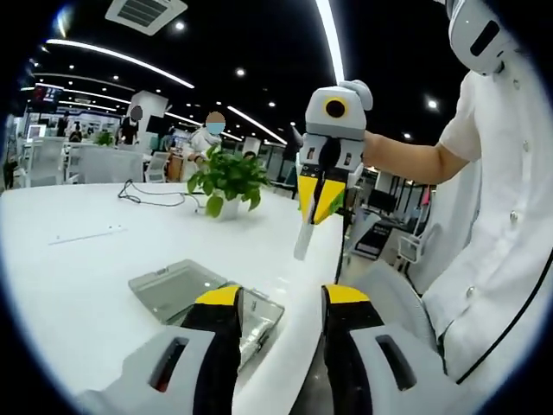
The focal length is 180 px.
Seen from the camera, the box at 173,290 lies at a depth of 10.0 inches.
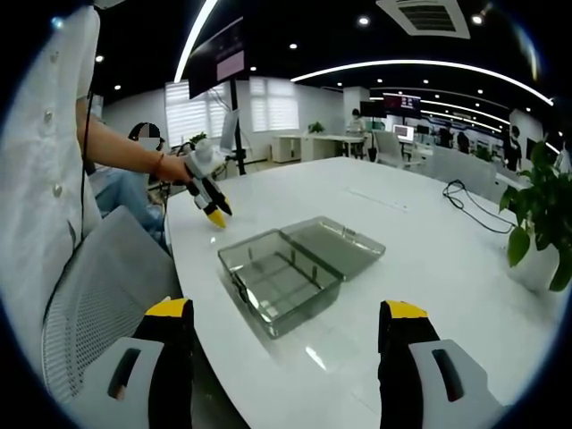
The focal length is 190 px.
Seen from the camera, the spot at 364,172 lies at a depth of 34.0 inches.
